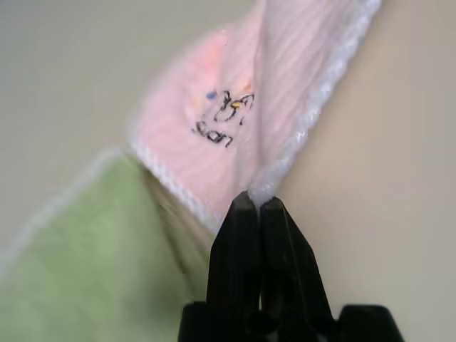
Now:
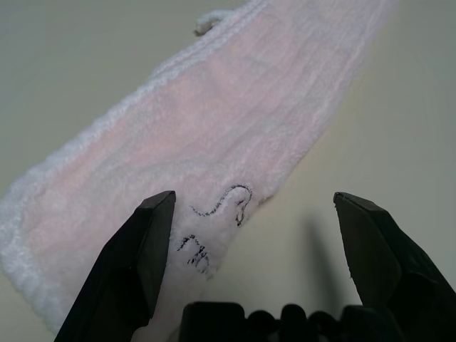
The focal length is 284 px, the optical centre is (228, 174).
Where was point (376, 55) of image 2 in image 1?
out of view
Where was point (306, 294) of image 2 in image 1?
out of view
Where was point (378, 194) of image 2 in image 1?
out of view
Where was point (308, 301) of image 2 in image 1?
out of view
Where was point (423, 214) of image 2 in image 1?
out of view
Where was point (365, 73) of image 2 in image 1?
out of view
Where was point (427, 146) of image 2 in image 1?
out of view
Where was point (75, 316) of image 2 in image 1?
on the gripper
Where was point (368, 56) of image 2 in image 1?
out of view
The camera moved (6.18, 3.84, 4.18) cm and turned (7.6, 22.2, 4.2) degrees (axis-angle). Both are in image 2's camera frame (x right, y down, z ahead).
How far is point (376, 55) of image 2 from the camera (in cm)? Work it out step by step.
Match in image 1: out of view, so can't triangulate
Depth ≈ 23.9 cm
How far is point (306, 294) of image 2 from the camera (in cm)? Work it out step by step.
Match in image 1: out of view, so can't triangulate
Depth ≈ 13.7 cm
